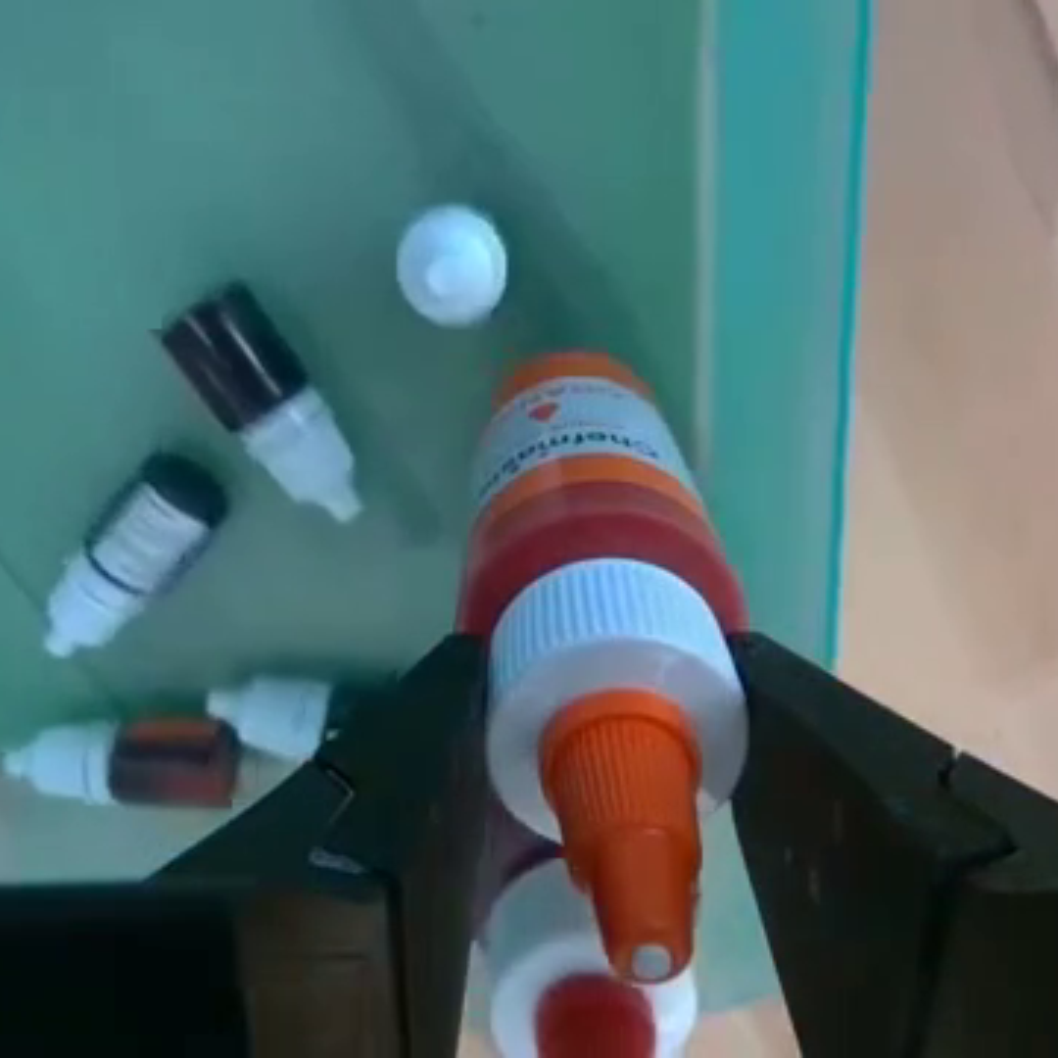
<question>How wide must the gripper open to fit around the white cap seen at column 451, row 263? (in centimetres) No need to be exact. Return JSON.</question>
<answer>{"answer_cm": 2}</answer>
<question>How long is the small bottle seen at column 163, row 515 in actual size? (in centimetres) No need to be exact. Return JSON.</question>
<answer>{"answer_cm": 5}</answer>
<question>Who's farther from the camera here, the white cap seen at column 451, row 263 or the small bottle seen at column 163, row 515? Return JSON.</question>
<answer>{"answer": "small bottle"}</answer>
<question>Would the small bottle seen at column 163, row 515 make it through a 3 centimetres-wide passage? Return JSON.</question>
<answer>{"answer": true}</answer>
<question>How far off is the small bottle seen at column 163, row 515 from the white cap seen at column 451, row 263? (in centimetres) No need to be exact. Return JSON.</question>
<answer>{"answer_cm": 8}</answer>
